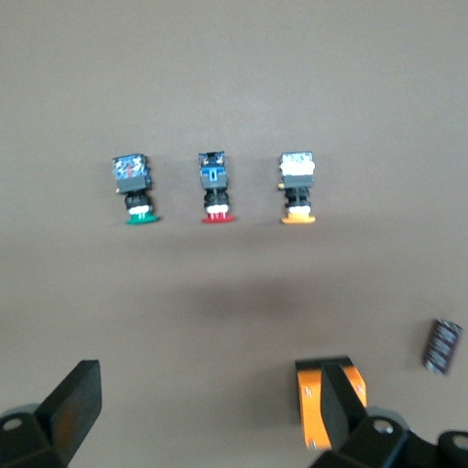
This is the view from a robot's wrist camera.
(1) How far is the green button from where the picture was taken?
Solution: It's roughly 43.4 centimeters from the lens.
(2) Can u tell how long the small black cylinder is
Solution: I'd guess 6.6 centimeters.
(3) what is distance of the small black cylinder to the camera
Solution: It's about 45.7 centimeters away.
